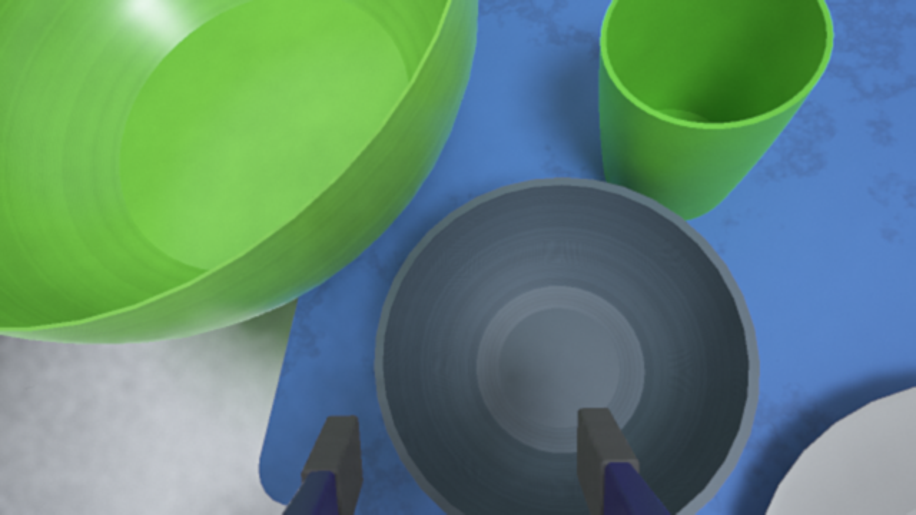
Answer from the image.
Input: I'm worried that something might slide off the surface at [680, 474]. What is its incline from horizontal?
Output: about 69 degrees
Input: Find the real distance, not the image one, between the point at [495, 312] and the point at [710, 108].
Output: about 0.126m
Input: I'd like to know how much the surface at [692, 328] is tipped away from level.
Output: about 60 degrees
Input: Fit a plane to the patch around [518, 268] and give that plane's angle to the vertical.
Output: about 43 degrees
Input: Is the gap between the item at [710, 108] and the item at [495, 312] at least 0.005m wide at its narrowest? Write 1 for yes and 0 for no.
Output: 1
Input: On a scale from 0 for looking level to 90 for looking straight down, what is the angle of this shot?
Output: about 69 degrees
